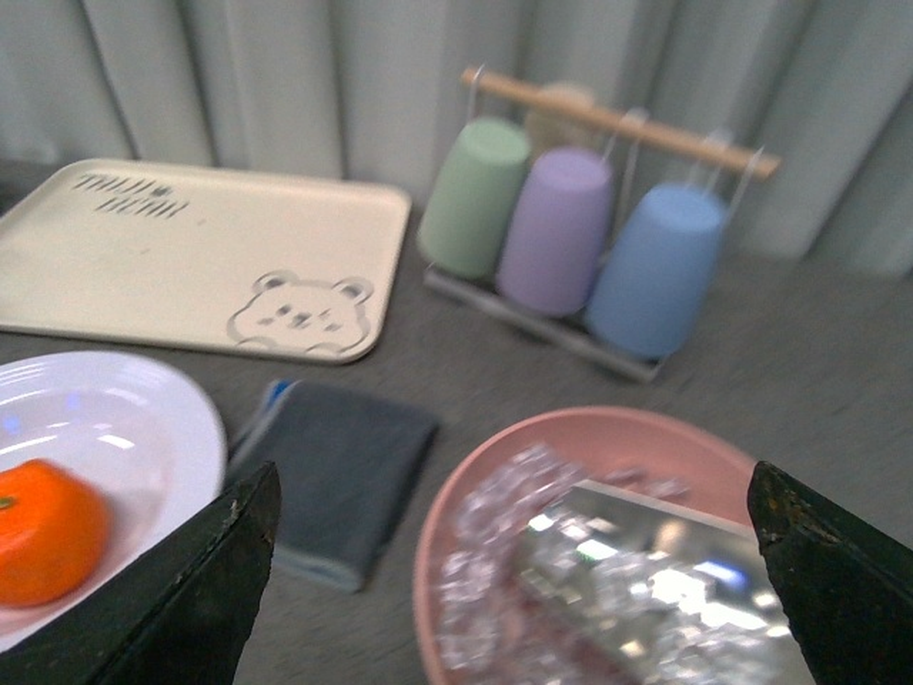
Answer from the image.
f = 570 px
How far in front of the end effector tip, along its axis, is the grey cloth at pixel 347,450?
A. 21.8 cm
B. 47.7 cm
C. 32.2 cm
A. 21.8 cm

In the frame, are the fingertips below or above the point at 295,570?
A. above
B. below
A. above

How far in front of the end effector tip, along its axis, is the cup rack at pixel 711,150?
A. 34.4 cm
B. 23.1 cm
A. 34.4 cm

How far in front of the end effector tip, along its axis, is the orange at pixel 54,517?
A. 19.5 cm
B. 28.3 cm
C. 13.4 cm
C. 13.4 cm

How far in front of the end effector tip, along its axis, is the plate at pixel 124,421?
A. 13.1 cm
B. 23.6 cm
B. 23.6 cm

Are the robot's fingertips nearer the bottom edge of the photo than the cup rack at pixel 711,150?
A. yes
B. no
A. yes

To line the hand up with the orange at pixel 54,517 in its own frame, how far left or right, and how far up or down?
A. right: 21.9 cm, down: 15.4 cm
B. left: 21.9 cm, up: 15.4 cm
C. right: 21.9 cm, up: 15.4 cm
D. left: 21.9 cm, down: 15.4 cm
D. left: 21.9 cm, down: 15.4 cm

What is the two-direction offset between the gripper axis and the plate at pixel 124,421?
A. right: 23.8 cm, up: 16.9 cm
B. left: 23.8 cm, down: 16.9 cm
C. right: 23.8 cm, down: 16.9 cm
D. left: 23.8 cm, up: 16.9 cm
B. left: 23.8 cm, down: 16.9 cm

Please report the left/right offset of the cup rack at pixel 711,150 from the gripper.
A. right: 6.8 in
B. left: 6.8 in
A. right: 6.8 in

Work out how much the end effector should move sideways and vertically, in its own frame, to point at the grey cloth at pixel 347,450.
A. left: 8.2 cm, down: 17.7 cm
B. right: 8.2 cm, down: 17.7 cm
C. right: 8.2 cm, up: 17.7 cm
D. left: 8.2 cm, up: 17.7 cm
A. left: 8.2 cm, down: 17.7 cm

